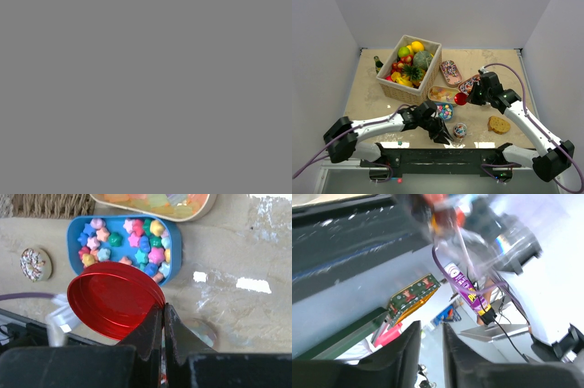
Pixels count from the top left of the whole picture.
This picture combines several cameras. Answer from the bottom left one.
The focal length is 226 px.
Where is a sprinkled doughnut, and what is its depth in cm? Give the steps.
Position in the image: (36, 265)
Opposite edges: (34, 246), (38, 281)
Size in the image = √((38 - 34)² + (281 - 246)²) = 35 px
Physical size ≈ 6.9 cm
Depth = focal length × physical size / size in the image = 226 × 6.9 / 35 = 44.6 cm
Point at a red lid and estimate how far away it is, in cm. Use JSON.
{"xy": [112, 304], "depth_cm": 16.0}
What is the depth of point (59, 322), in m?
0.244
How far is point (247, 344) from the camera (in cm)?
31.4
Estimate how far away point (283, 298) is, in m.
0.279
